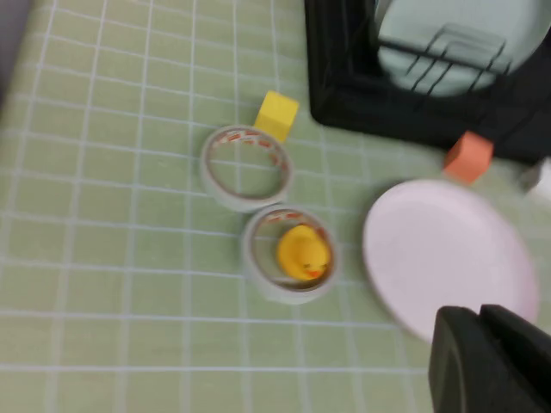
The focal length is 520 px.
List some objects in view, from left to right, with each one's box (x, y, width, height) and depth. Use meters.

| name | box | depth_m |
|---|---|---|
| roll of tape | [200, 126, 93, 86] | 0.532 |
| roll of tape | [241, 204, 100, 101] | 0.450 |
| yellow cube | [254, 90, 45, 53] | 0.521 |
| yellow rubber duck | [277, 225, 54, 55] | 0.460 |
| black dish rack | [305, 0, 246, 163] | 0.581 |
| pink plate | [362, 180, 177, 162] | 0.539 |
| white plate | [376, 0, 175, 93] | 0.566 |
| orange cube | [443, 132, 50, 52] | 0.575 |

